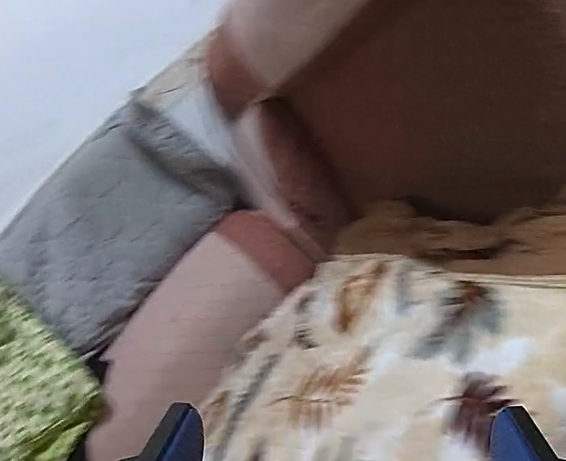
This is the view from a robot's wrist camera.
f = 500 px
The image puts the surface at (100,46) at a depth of 123.4 cm.
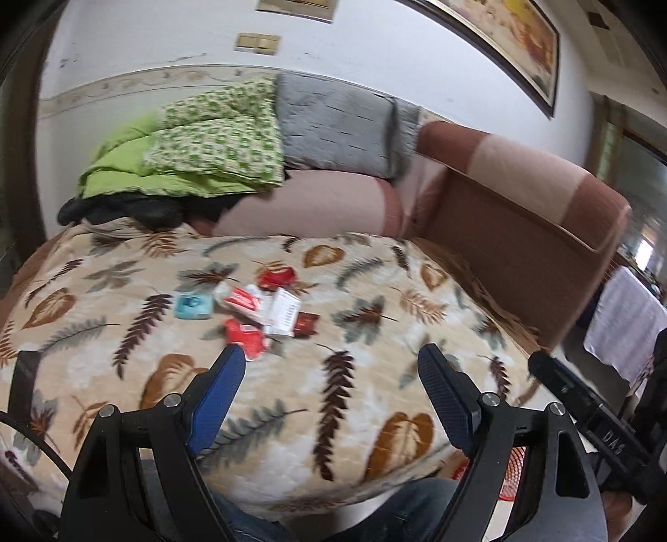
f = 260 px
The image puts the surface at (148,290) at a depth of 45.3 cm.
